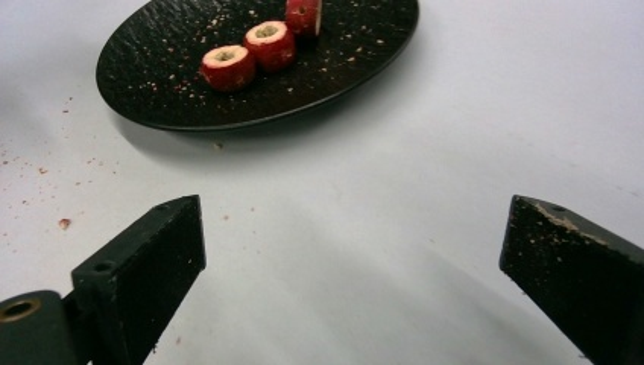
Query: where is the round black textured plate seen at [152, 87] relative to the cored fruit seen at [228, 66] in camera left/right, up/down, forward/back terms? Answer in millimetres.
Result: left by 52; down by 5; forward by 22
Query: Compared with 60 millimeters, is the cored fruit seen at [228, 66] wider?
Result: No.
